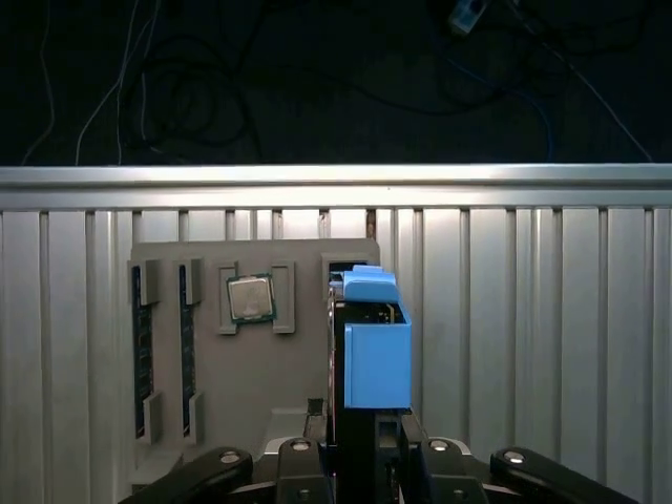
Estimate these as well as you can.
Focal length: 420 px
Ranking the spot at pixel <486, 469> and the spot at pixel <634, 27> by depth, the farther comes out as the spot at pixel <634, 27>.
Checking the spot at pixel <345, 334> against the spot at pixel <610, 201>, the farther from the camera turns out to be the spot at pixel <610, 201>.
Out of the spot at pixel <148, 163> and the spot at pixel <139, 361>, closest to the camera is the spot at pixel <139, 361>.
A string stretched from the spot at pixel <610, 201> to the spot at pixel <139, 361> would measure 410 millimeters.
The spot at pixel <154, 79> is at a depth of 1178 millimeters.
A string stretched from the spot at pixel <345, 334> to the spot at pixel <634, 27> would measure 1524 millimeters.
